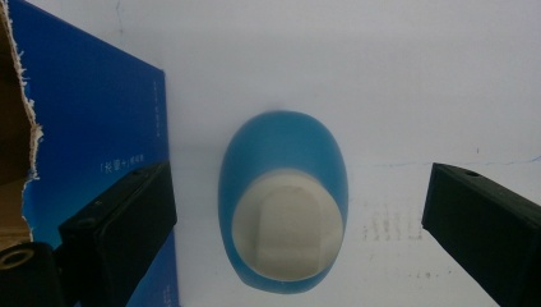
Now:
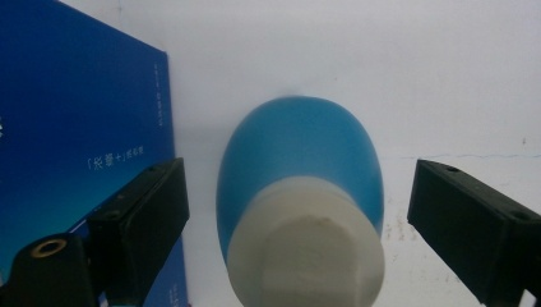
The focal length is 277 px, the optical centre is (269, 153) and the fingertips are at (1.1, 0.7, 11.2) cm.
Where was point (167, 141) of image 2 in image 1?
[164, 150]
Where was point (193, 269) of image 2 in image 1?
[184, 271]
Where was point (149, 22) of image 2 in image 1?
[148, 43]
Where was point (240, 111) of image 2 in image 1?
[231, 126]
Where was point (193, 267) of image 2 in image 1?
[184, 270]
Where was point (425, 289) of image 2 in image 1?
[400, 285]
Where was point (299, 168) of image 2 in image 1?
[283, 162]
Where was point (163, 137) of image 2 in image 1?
[161, 147]
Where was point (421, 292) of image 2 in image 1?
[397, 287]
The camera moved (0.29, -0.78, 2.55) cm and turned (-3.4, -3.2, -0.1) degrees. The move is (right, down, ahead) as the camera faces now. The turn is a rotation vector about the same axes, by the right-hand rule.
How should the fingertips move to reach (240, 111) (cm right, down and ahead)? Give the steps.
In image 1: (231, 126)
Lens distortion: small
Without the rotation = (231, 126) rotated by (3.4, 3.2, 0.1) degrees = (246, 109)
Disparity in x = 246 - 240 = 6 px, too small to triangulate
Depth by eye ≈ 24.9 cm
Right of the camera = (x - centre x) × depth / focal length = (240 - 269) × 24.9 / 277 = -2.6 cm
Down from the camera = (y - centre y) × depth / focal length = (111 - 153) × 24.9 / 277 = -3.8 cm
From the fingertips = (right, down, depth) - fingertips = (-2.6, -3.8, 24.9) - (1.1, 0.7, 11.2) = (-3.7, -4.5, 13.7) cm
Between the fingers? no
